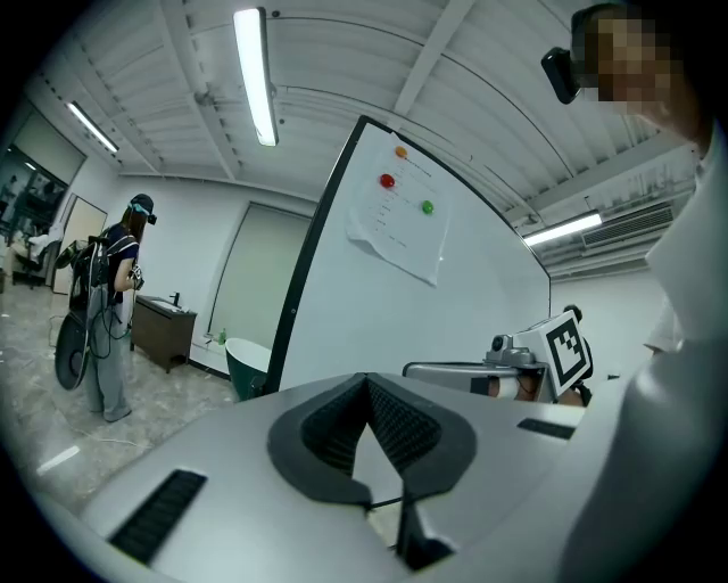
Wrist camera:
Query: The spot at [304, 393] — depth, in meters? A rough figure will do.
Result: Close to 0.08 m.
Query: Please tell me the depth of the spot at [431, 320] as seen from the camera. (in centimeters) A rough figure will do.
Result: Somewhere near 32 cm.
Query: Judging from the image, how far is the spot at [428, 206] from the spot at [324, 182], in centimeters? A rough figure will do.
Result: It's about 231 cm.
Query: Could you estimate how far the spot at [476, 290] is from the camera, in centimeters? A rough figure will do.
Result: Close to 38 cm.
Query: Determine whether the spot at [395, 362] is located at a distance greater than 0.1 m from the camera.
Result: yes
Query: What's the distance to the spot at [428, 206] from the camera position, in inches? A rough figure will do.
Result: Maybe 13 in.
